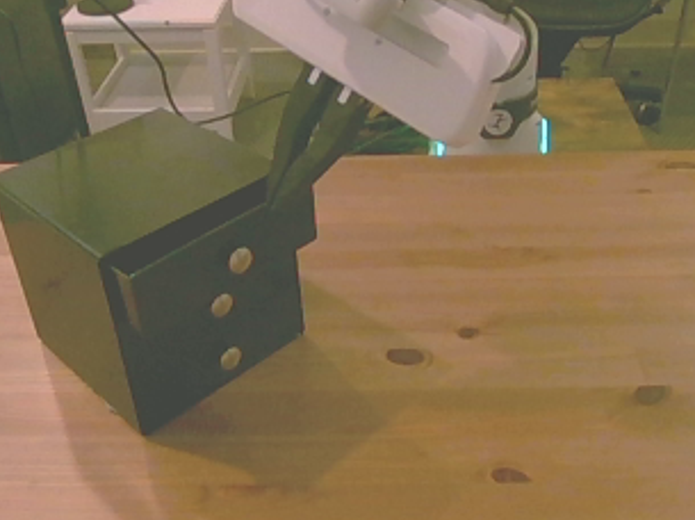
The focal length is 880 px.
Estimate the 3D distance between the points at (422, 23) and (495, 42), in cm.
4.7
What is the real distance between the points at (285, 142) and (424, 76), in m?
0.111
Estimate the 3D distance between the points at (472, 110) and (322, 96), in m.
0.110
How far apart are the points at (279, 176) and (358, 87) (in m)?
0.085
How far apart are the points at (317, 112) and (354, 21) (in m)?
0.064
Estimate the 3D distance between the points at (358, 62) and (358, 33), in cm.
1.9
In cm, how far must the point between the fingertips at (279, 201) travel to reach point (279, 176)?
2.1
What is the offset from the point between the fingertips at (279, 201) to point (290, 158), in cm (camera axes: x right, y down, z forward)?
0.9, -2.9, -1.5
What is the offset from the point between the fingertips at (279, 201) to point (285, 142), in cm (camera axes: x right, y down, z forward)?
0.6, -3.9, -1.5
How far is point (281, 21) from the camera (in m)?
0.589
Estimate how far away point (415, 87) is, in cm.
54.1
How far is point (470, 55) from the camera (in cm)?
52.4
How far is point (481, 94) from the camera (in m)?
0.527
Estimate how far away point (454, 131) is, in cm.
52.9
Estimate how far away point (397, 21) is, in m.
0.551
